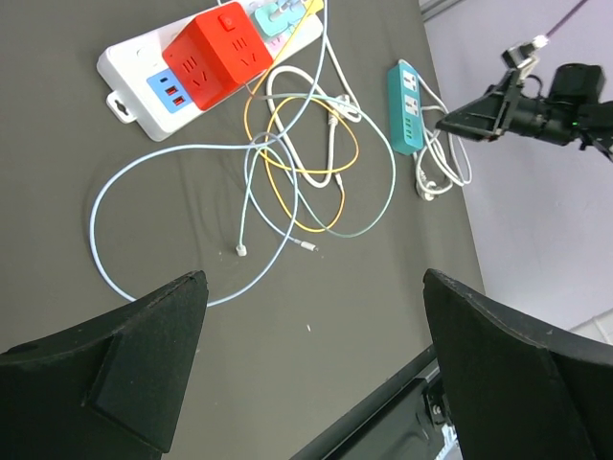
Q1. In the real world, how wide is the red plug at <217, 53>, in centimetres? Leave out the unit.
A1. 8.1

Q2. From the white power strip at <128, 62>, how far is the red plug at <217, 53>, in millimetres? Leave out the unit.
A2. 74

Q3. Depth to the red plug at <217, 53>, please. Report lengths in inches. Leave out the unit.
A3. 11.6

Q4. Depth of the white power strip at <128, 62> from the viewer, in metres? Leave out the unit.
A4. 0.301

